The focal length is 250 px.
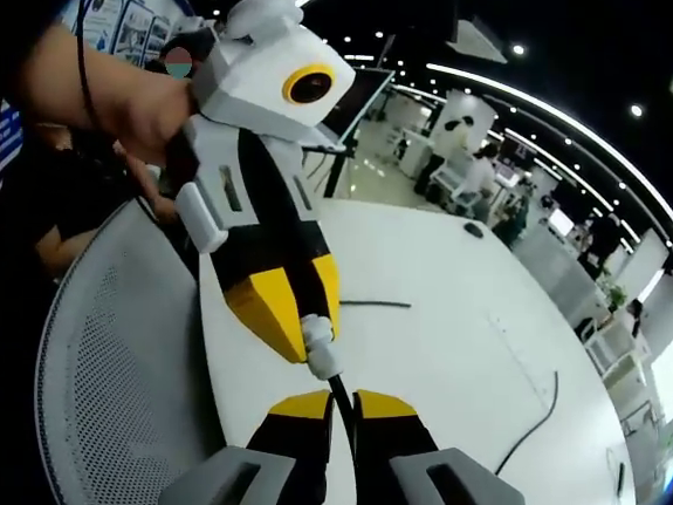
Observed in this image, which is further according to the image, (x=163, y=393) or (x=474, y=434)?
(x=474, y=434)

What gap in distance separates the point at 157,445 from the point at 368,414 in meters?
0.211

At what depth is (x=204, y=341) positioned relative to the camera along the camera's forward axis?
267 mm

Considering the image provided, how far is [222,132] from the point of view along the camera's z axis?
0.330ft

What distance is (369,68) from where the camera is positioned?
0.541 meters

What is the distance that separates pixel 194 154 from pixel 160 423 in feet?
0.770

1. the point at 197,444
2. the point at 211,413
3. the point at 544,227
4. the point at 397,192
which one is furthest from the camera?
the point at 397,192

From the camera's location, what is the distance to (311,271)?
0.126 metres

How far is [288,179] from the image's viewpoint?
133 mm

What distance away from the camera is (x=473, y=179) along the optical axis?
8.184ft

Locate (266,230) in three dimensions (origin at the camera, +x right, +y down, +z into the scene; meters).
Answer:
(-0.033, -0.011, 0.113)

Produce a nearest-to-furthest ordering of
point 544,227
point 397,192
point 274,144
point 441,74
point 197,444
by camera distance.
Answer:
1. point 274,144
2. point 197,444
3. point 544,227
4. point 397,192
5. point 441,74

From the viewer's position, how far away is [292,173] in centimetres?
13.8

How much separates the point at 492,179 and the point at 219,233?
3.112m

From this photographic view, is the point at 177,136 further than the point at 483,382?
No

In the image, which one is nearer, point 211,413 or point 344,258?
point 211,413

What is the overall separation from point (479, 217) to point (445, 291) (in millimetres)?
2582

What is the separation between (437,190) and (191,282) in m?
3.592

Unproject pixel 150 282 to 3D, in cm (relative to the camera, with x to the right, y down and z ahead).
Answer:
(-21.0, 3.0, 22.0)

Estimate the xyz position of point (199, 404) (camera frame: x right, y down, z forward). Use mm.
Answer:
(-155, 169, 209)

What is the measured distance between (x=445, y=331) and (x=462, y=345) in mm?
47

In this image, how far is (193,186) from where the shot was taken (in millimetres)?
85

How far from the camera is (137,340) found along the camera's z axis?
171 millimetres
